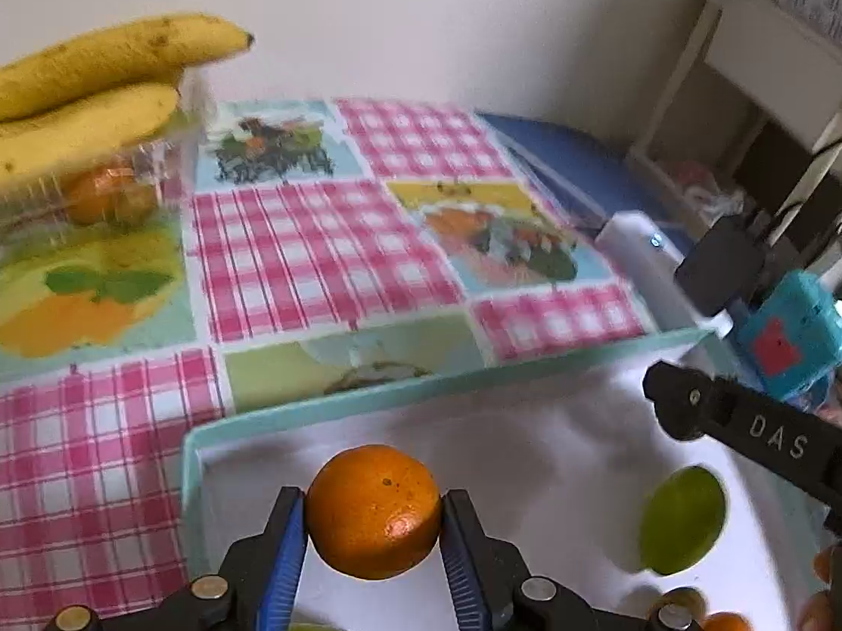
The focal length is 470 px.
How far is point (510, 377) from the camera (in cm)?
18.3
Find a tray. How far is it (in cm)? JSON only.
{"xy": [559, 451], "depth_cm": 19.2}
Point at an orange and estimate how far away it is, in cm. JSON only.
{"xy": [374, 502], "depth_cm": 10.4}
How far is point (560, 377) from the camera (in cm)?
19.7
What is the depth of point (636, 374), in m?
0.227
